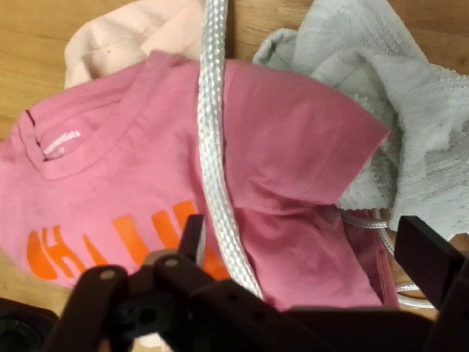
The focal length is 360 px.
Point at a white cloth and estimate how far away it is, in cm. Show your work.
Position in the image: (447, 127)
Edge pixels: (342, 208), (448, 69)
Size in the image = sqrt((448 - 342)**2 + (208 - 69)**2) = 175 px
Physical size ~ 8.8 cm
Depth = focal length * physical size / size in the image = 360 * 8.8 / 175 = 18.1 cm
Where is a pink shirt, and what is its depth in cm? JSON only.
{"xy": [164, 171], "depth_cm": 21.0}
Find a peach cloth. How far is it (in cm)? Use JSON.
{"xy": [135, 39], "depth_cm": 23.6}
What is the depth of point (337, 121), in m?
0.168
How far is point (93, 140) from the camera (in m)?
0.210
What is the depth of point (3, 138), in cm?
29.2
